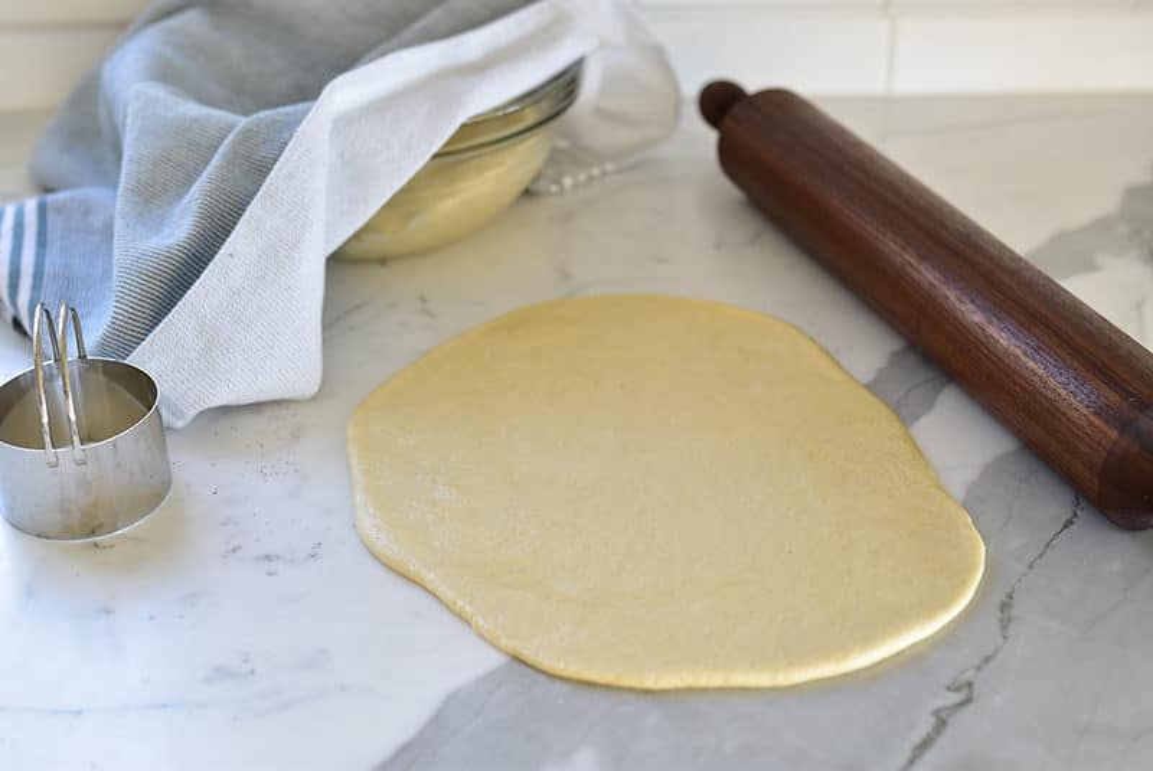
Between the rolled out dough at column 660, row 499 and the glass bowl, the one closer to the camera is the rolled out dough.
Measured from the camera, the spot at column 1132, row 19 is 48 inches away.
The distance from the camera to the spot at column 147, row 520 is 36 inches.
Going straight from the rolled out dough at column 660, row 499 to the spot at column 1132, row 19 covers 20 inches.
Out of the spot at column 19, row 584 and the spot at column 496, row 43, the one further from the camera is the spot at column 496, row 43.
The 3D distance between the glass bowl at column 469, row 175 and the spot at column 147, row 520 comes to 10 inches.
